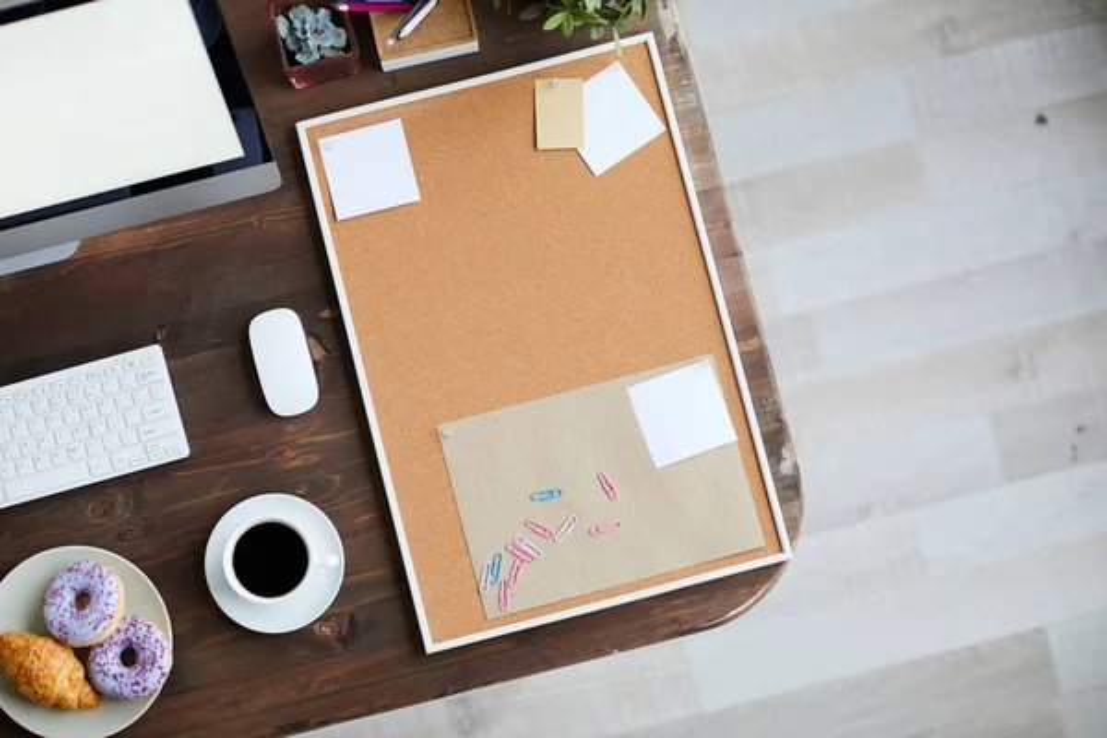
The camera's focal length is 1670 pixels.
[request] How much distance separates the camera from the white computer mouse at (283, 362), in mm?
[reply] 1760 mm or so.
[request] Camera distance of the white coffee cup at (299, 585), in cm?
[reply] 171.9 cm, roughly.
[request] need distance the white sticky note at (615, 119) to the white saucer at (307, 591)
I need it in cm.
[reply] Approximately 59.5 cm.
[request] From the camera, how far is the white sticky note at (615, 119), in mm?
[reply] It's roughly 1793 mm from the lens.
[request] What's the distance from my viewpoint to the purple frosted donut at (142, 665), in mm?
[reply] Approximately 1677 mm.
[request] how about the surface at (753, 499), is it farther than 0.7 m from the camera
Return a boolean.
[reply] True
